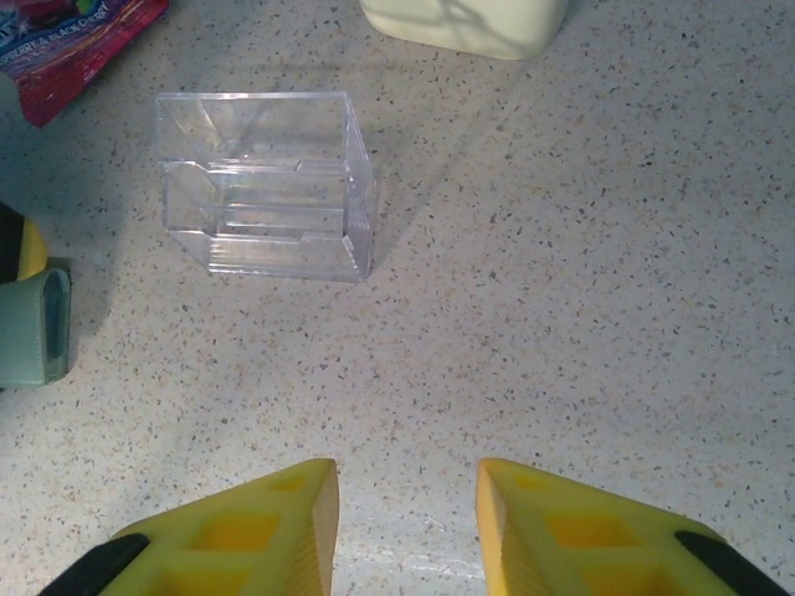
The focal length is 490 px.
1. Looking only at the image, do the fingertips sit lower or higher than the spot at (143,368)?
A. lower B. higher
A
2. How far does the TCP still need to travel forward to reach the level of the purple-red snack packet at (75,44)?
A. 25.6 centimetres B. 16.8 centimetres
A
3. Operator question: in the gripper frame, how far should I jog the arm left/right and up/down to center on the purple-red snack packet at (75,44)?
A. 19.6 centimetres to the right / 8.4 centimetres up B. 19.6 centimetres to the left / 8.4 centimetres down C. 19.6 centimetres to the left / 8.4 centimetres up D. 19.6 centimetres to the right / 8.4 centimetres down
C
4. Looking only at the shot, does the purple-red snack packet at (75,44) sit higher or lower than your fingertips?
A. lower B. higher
B
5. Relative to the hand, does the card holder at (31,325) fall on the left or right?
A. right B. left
B
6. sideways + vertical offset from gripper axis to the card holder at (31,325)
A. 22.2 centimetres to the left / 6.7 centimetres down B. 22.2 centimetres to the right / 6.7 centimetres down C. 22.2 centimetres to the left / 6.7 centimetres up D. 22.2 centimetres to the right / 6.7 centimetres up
A
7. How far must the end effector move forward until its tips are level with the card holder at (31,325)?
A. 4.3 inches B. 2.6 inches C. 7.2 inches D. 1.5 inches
C
